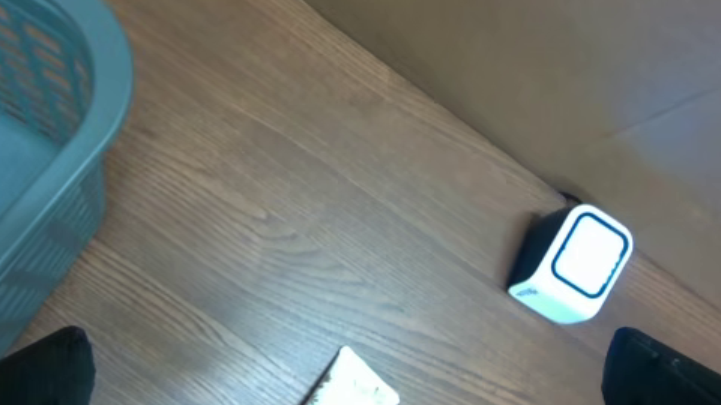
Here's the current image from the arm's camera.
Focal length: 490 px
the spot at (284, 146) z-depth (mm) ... 564
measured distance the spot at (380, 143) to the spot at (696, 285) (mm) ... 483
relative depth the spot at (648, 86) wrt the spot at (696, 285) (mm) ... -210
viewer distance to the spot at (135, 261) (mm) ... 483
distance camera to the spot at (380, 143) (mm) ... 605
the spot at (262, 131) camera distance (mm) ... 560
